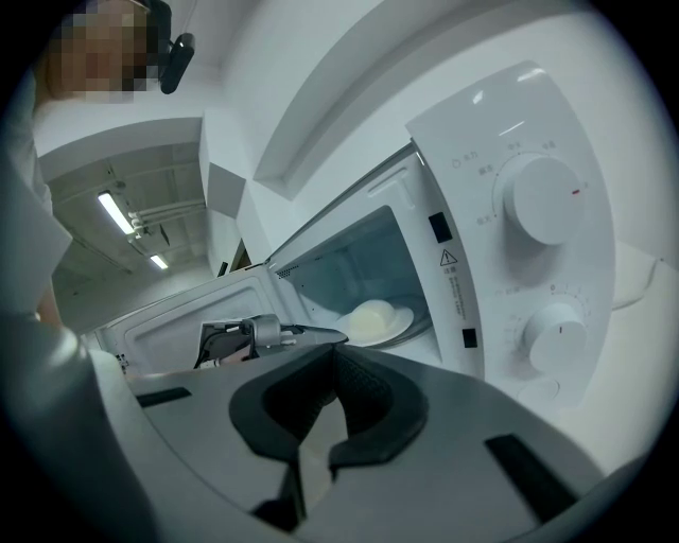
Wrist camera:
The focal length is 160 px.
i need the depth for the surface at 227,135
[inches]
roughly 24.8 inches
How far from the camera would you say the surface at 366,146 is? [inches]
roughly 17.3 inches
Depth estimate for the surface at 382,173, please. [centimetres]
roughly 12.5 centimetres
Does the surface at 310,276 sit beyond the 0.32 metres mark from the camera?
yes
